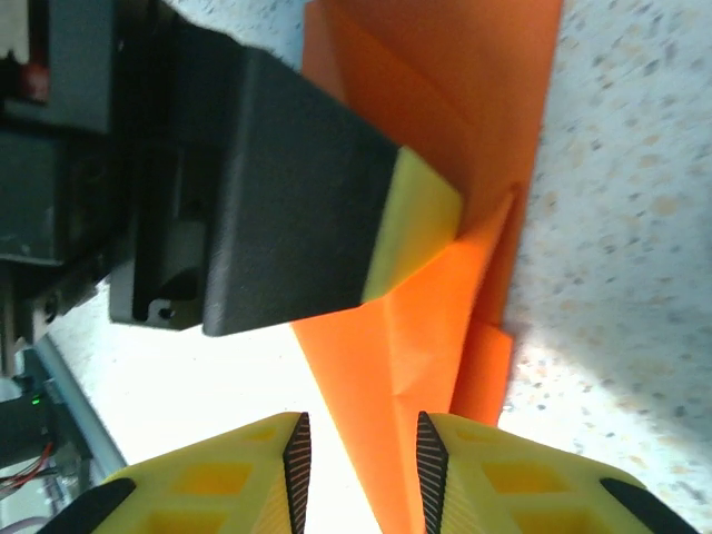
distance camera to the paper at (445, 323) - 13.0 centimetres
farther target (the point at (359, 312), the point at (600, 176)) - the point at (359, 312)
the point at (542, 507) camera depth - 5.6 centimetres
the point at (436, 278) range from camera - 13.1 centimetres
lens-to-point at (565, 90) distance - 10.4 centimetres
the point at (485, 172) or the point at (315, 393) nearer camera - the point at (485, 172)
